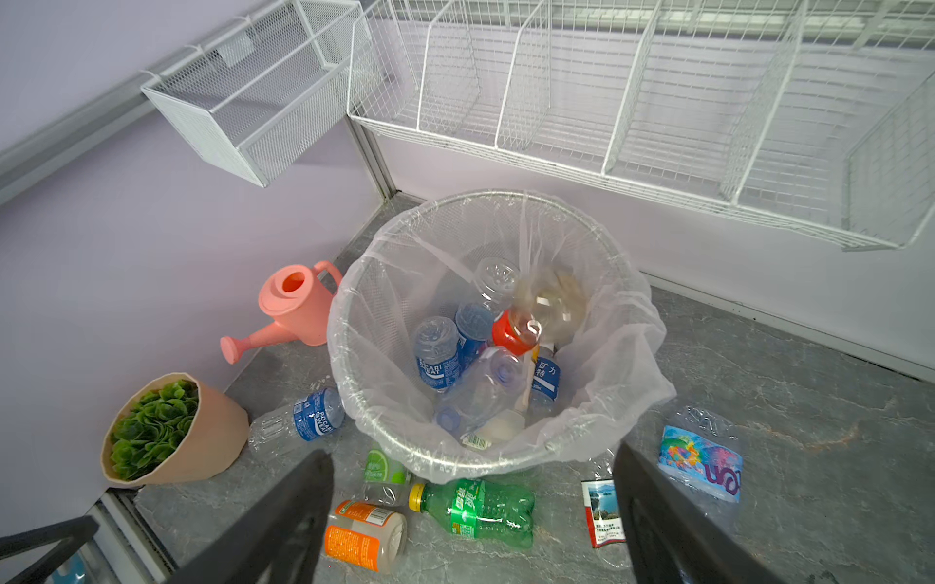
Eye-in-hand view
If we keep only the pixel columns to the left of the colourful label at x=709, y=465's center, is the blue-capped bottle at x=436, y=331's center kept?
Yes.

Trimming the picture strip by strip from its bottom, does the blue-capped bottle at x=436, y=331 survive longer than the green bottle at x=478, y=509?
Yes.

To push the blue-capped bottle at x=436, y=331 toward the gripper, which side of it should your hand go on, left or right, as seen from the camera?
Left.

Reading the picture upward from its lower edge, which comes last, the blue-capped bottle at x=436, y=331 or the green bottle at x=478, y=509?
The blue-capped bottle.

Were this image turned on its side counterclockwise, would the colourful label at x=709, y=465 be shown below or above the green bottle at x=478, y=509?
Above.

